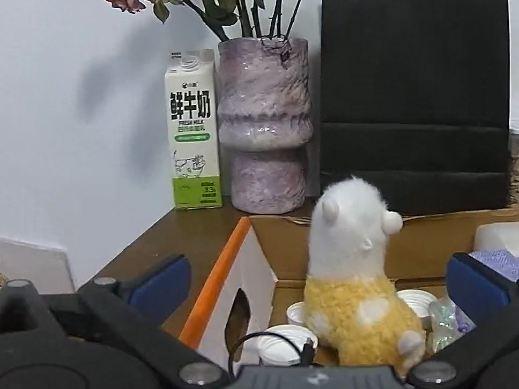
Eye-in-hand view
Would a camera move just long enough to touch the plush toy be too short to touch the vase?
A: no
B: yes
B
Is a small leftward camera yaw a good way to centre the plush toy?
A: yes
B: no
B
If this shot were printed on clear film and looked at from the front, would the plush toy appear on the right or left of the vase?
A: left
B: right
B
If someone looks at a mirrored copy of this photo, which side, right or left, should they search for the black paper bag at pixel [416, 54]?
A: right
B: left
B
